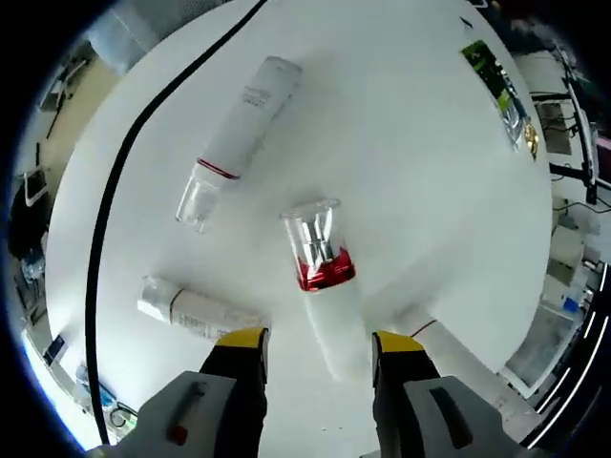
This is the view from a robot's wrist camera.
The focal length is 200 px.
between pixel [209, 126] and pixel [394, 163] which is further from camera
=> Pixel [394, 163].
Report the depth value at pixel [327, 242].
=> 0.122 m.
So which is further, pixel [222, 222] or pixel [457, 322]?
=> Pixel [457, 322].
Can you tell me which is farther away, pixel [208, 175] or pixel [290, 267]?
=> Pixel [290, 267].
Distance from pixel [394, 163] to pixel [222, 222]?
=> 0.136 m.
Q: distance between pixel [457, 322] and pixel [208, 175]?
=> 0.324 m.
